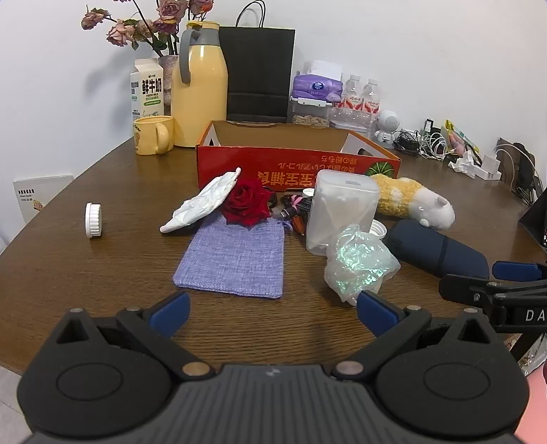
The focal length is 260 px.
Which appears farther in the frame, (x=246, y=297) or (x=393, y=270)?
(x=246, y=297)

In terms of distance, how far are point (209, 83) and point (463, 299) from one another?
59.1 cm

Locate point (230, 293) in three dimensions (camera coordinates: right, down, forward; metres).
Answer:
(-0.036, 0.061, 0.216)

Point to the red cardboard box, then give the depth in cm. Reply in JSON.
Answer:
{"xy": [297, 165], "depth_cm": 37.5}

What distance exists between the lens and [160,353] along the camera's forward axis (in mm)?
63

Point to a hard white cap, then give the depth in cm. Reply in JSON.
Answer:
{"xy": [93, 220], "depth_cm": 24.4}

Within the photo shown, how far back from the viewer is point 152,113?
60.1 cm

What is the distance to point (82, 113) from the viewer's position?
0.698m

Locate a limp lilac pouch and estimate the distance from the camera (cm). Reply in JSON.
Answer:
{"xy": [234, 260], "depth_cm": 25.0}

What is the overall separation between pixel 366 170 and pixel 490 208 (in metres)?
0.382

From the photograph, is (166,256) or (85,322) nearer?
(85,322)

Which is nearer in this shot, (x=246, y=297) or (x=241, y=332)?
(x=241, y=332)

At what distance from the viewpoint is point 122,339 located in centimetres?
7.9

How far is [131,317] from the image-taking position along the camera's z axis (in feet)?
0.269

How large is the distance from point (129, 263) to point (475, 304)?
29.7cm

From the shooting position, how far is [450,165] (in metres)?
0.729

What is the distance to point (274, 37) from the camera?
57.8 centimetres

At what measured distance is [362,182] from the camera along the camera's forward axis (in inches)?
9.81

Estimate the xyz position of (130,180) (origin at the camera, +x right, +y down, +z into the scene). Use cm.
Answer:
(-24.9, -7.3, 40.6)

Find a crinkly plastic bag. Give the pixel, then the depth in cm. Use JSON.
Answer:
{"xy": [358, 262], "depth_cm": 19.2}

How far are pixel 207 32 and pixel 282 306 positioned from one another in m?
0.584
